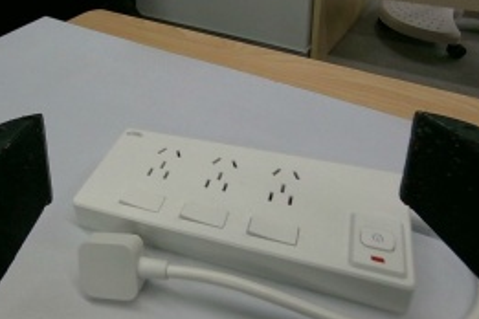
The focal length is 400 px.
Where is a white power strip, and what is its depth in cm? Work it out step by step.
Pixel: (292, 219)
Opposite edges: (100, 164), (412, 247)
Apparent size = √((412 - 100)² + (247 - 164)²) = 323 px
Actual size ≈ 21.0 cm
Distance = focal length × actual size / apparent size = 400 × 21.0 / 323 = 26.0 cm
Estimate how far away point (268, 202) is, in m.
0.258
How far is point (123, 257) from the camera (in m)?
0.225
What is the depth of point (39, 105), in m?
0.424
